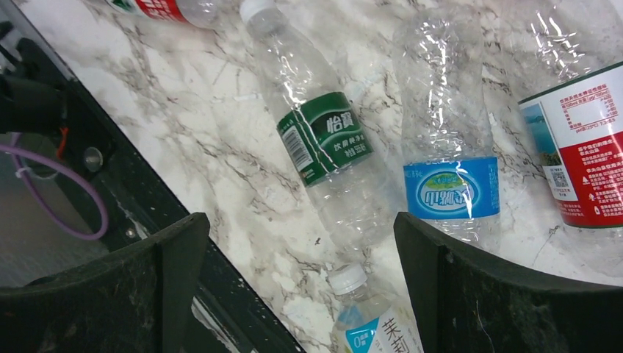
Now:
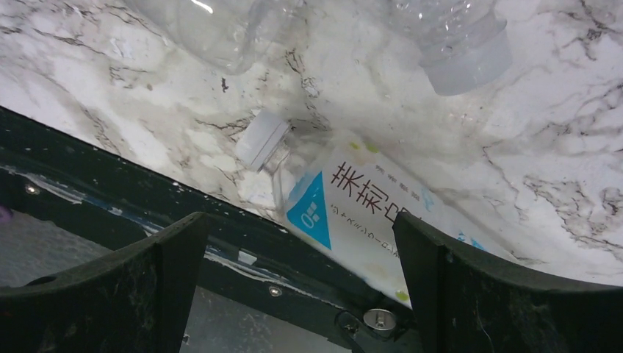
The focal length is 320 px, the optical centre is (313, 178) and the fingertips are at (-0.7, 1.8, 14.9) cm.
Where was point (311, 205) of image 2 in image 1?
[364, 334]
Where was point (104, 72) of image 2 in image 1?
[248, 198]
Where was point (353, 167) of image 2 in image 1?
[397, 323]
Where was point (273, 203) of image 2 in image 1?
[305, 325]
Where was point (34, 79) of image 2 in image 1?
[200, 179]
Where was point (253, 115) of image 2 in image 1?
[324, 265]
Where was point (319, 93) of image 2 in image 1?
[372, 273]
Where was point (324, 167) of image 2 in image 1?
[381, 315]
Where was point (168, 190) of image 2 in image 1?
[231, 281]
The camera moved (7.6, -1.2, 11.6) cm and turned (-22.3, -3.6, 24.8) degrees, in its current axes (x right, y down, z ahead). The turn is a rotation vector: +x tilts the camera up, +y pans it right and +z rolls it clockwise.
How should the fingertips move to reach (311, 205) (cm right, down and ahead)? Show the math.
Same point in image 1: (364, 334)
Lens distortion: small
With the camera's turn undone = (364, 334) rotated by (22.3, 3.6, -24.8) degrees = (410, 167)
Disparity in x = 410 − 311 = 99 px
Pixels from centre = 410 − 313 = 97 px
Depth = (focal length × move right − pixels from centre × move ahead) / disparity = (320 × 7.6 − 97 × 11.6) / 99 = (2432 − 1125.2) / 99 = 1306.8 / 99 = 13.2 cm
Right of the camera = (x − centre x) × depth / focal length = (311 − 313) × 13.2 / 320 = -0.1 cm
Down from the camera = (y − centre y) × depth / focal length = (205 − 178) × 13.2 / 320 = 1.1 cm
From the fingertips = (right, down, depth) − fingertips = (-0.1, 1.1, 13.2) − (-0.7, 1.8, 14.9) = (0.6, -0.7, -1.7) cm
Is that point where the fingertips would close? no
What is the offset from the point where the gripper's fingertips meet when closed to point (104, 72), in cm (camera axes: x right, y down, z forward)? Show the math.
Same point in image 1: (248, 198)
Lens distortion: small
With the camera's turn undone = (248, 198) rotated by (22.3, 3.6, -24.8) degrees = (254, 97)
Disparity in x = 254 − 104 = 150 px
Pixels from centre = 254 − 313 = -59 px
Depth = (focal length × move right − pixels from centre × move ahead) / disparity = (320 × 7.6 − (-59) × 11.6) / 150 = (2432 − (-684.4)) / 150 = 3116.4 / 150 = 20.8 cm
Right of the camera ≈ -13.8 cm
Down from the camera ≈ -7.0 cm
From the fingertips = (right, down, depth) − fingertips = (-13.8, -7.0, 20.8) − (-0.7, 1.8, 14.9) = (-13.1, -8.8, 5.9) cm
Is that point where the fingertips would close? no
